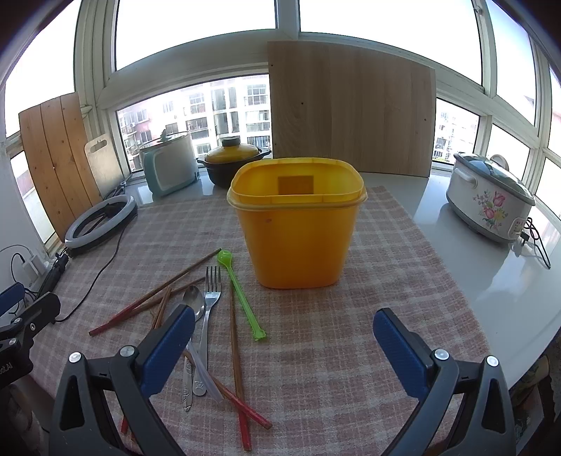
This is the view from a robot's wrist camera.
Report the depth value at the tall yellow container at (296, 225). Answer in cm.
20.7 centimetres.

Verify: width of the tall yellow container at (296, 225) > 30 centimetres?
No.

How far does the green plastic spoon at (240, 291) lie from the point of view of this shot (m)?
0.284 metres.

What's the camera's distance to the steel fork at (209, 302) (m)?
0.270 metres.

